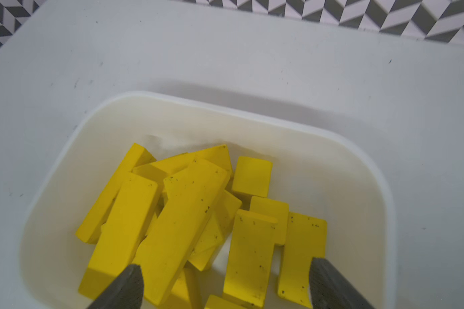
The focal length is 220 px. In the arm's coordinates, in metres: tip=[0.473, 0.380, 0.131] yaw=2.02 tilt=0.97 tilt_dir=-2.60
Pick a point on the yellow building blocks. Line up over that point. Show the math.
Yellow building blocks: at (187, 213)
Going straight down, the gripper lands at: (230, 274)
Offset right in the picture: about -0.028 m
Offset up in the picture: about 0.034 m
Picture right, in the arm's axes = (cos(yaw), sin(yaw)) = (cos(2.02), sin(2.02)) = (-0.434, 0.901)
Picture up, in the arm's axes = (-sin(yaw), cos(yaw)) = (-0.901, -0.434)
Move = offset right * picture right + offset up * picture up = -0.028 * (-0.434, 0.901) + 0.034 * (-0.901, -0.434) = (-0.018, -0.040) m
Target = tip + move = (0.473, 0.380) + (-0.018, -0.040) = (0.455, 0.340) m
Distance to move = sqrt((-0.018)^2 + (-0.040)^2) = 0.044 m
Lined up already (within 0.02 m)? 0.044 >= 0.02, so no
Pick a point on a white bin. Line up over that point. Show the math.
White bin: at (204, 116)
Going straight down, the gripper lands at: (230, 274)
Offset right in the picture: about -0.016 m
Offset up in the picture: about 0.108 m
Picture right, in the arm's axes = (cos(yaw), sin(yaw)) = (cos(2.02), sin(2.02)) = (-0.434, 0.901)
Picture up, in the arm's axes = (-sin(yaw), cos(yaw)) = (-0.901, -0.434)
Move = offset right * picture right + offset up * picture up = -0.016 * (-0.434, 0.901) + 0.108 * (-0.901, -0.434) = (-0.090, -0.061) m
Target = tip + move = (0.473, 0.380) + (-0.090, -0.061) = (0.383, 0.319) m
Distance to move = sqrt((-0.090)^2 + (-0.061)^2) = 0.109 m
Lined up already (within 0.02 m)? 0.109 >= 0.02, so no
